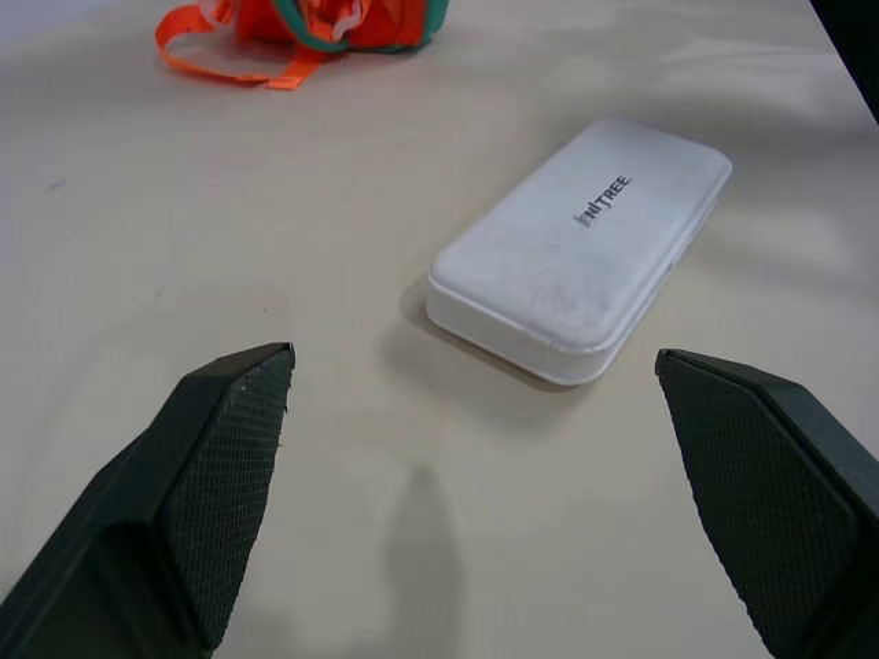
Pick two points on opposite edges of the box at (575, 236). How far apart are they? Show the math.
Actual size ~ 7.6 cm
Edge pixels: (509, 193), (657, 290)
Size in pixels = sqrt((657 - 509)**2 + (290 - 193)**2) = 177 px
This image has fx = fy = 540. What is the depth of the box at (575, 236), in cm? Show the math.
Distance = focal length * actual size / size in pixels = 540 * 7.6 / 177 = 23.2 cm
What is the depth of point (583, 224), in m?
0.22
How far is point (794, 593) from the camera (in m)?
0.07
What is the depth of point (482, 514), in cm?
16.7
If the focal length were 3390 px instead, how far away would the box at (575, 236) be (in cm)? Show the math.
Distance = focal length * actual size / size in pixels = 3390 * 7.6 / 177 = 145.6 cm
